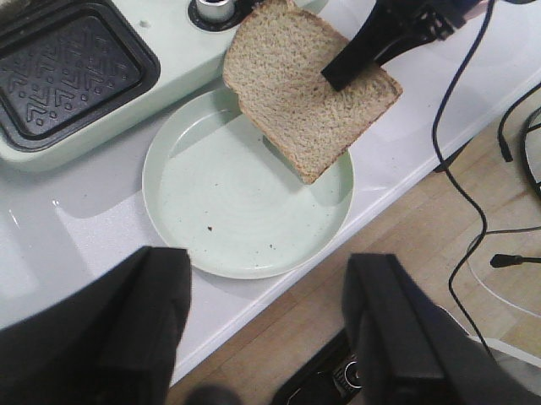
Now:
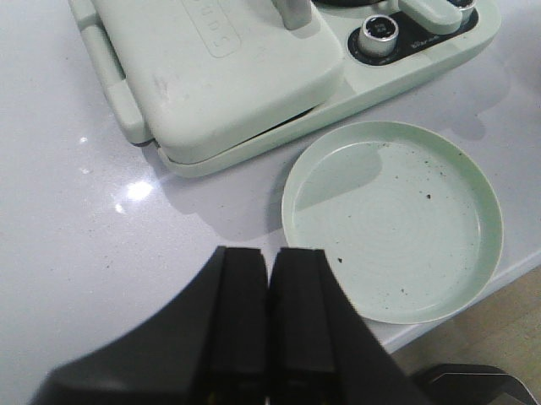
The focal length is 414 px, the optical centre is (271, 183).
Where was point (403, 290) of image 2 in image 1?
[271, 246]
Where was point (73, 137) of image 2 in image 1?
out of view
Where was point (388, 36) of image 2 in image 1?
[223, 0]
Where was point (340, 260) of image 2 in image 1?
[209, 228]
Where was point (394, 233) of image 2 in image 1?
[260, 193]
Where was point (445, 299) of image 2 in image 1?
[309, 246]
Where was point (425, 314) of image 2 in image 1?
[292, 263]
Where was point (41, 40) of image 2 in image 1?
out of view
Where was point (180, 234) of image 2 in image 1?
[42, 231]
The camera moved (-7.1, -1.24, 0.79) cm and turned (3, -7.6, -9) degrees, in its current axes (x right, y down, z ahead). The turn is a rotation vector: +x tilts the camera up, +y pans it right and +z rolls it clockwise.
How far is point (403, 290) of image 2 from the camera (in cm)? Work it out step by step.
Same point in image 1: (271, 246)
Lens distortion: small
Without the rotation = (271, 246) rotated by (-3, 7.6, 9) degrees = (314, 272)
Disparity in x = 314 - 403 = -89 px
Pixels from centre = 314 - 271 = 43 px
Depth = (focal length * move right - pixels from centre * move ahead) / disparity = (414 * (-7.1) - 43 * 0.79) / (-89) = (-2939.4 - 33.97) / (-89) = -2973.37 / (-89) = 33.4 cm
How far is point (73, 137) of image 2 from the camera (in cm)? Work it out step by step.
Same point in image 1: out of view, so can't triangulate
Estimated depth ~ 41.9 cm
